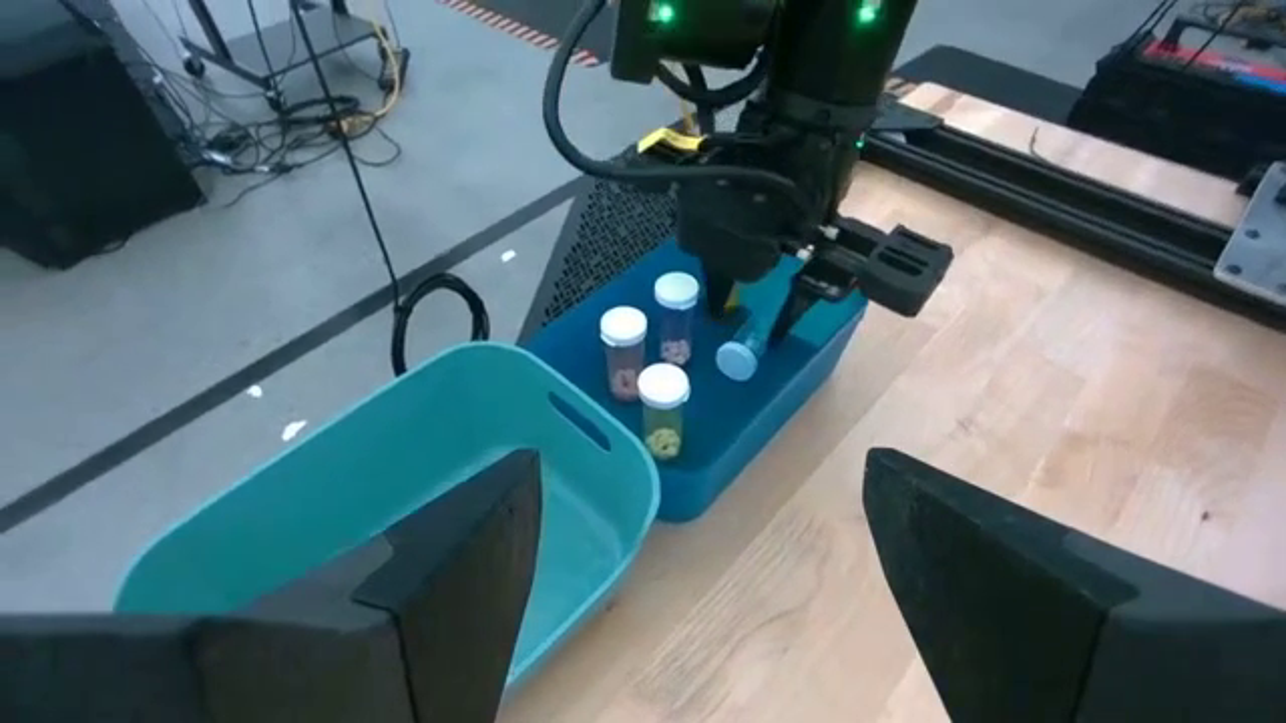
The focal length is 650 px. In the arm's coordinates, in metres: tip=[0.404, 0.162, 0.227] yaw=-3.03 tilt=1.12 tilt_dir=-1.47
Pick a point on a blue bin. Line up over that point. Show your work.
Blue bin: at (806, 382)
Where the gripper would land: below the picture
Gap right in the picture ≈ 0.083 m
Gap up in the picture ≈ 0.193 m
Picture right, in the arm's axes = (cos(yaw), sin(yaw)) = (cos(-3.03), sin(-3.03)) = (-0.994, -0.111)
Picture up, in the arm's axes = (-sin(yaw), cos(yaw)) = (0.111, -0.994)
Move = gap right · picture right + gap up · picture up = 0.083 · (-0.994, -0.111) + 0.193 · (0.111, -0.994) = (-0.061, -0.201) m
Goal = tip + move = (0.404, 0.162) + (-0.061, -0.201) = (0.343, -0.039) m
Distance to move = √((-0.061)² + (-0.201)²) = 0.210 m
Already lined up (within 0.02 m)? 0.210 ≥ 0.02, so no
